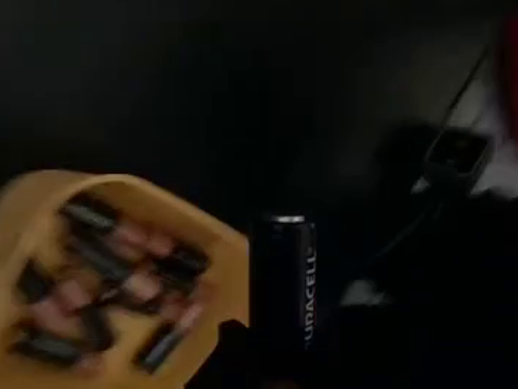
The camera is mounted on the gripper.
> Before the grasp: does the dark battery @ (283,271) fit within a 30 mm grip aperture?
yep
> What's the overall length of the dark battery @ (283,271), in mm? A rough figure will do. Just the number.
31
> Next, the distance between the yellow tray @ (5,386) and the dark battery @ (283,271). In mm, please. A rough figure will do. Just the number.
154
